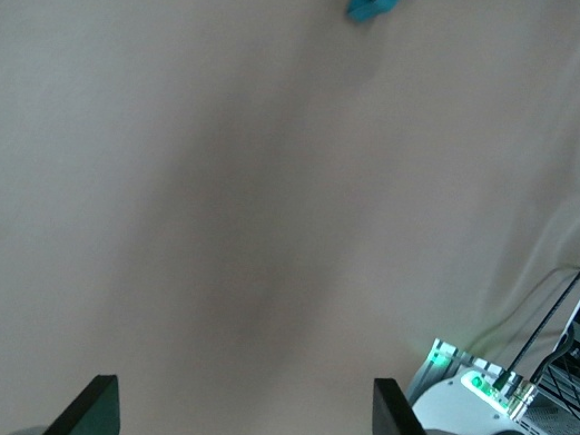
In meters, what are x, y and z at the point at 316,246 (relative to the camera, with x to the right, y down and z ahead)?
(0.032, 0.036, 0.533)

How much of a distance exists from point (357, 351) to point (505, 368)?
0.958ft

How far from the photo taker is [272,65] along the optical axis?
1.528ft

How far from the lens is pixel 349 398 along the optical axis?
1.979ft

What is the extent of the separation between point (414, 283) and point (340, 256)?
129mm

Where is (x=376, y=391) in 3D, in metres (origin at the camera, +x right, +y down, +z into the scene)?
(0.029, 0.057, 0.142)

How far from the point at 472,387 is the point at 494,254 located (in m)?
0.20

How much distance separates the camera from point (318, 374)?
1.886ft

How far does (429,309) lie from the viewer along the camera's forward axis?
622 millimetres

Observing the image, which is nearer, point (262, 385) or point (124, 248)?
point (124, 248)

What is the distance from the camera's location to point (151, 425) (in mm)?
502

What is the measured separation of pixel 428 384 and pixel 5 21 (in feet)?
2.25

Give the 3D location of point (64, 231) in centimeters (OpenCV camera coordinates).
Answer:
(-22.7, 1.5, 42.3)

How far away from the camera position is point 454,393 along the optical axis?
64.0 cm

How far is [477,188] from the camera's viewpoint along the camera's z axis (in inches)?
23.88

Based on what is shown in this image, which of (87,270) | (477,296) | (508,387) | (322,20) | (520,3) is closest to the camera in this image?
(87,270)

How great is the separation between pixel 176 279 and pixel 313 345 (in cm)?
20.4

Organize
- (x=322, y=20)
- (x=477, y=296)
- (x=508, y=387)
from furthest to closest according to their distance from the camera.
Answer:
(x=508, y=387), (x=477, y=296), (x=322, y=20)

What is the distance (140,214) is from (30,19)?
202 millimetres

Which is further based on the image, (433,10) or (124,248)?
(433,10)

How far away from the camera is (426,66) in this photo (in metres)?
0.54

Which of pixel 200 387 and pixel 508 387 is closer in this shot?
pixel 200 387

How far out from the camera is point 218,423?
535 millimetres
